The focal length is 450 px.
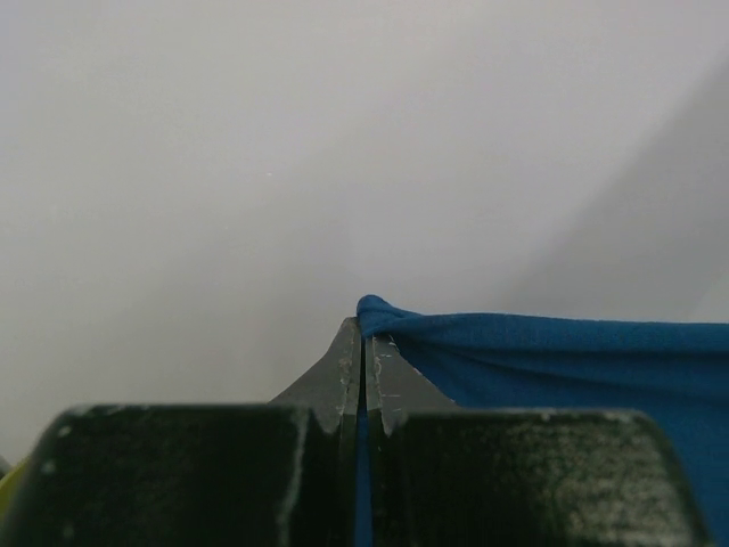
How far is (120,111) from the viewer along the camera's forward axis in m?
0.362

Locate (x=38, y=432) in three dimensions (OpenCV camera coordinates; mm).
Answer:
(-408, 192, 545)

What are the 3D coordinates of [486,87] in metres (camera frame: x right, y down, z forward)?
(0.108, -0.173, 0.403)

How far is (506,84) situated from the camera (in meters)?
0.405

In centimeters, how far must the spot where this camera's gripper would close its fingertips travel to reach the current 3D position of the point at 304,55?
29.7

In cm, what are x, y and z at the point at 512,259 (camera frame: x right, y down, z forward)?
(16.7, -2.1, 51.7)

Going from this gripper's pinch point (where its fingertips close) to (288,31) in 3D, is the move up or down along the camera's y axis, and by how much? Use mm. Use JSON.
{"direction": "up", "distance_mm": 213}

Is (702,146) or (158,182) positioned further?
(702,146)

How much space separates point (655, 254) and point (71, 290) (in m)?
0.669

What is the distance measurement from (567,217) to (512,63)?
0.187m

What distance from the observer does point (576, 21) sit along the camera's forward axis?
1.262 feet

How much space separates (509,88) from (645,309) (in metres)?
0.387

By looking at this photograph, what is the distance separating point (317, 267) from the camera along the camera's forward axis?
0.478m

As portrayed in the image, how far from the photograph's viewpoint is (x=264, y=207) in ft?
1.412

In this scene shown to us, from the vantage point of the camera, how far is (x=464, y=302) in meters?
0.542

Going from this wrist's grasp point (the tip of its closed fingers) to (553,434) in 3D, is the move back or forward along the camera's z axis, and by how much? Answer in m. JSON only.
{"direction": "back", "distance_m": 0.116}

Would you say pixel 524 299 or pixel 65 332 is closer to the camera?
pixel 65 332

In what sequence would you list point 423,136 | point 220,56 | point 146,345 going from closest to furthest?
1. point 220,56
2. point 423,136
3. point 146,345

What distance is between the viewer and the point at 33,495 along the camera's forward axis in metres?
0.031

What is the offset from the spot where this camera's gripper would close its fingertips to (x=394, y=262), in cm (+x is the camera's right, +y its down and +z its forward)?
(3.1, -3.4, 34.3)

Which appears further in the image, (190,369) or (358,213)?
(190,369)

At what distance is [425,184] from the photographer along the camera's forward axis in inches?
17.53

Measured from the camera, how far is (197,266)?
0.453 m

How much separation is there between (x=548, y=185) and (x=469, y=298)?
6.15 inches

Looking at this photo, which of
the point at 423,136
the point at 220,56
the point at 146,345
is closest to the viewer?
the point at 220,56

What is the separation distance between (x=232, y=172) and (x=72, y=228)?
159mm

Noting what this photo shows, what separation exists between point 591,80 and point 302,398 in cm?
45.1
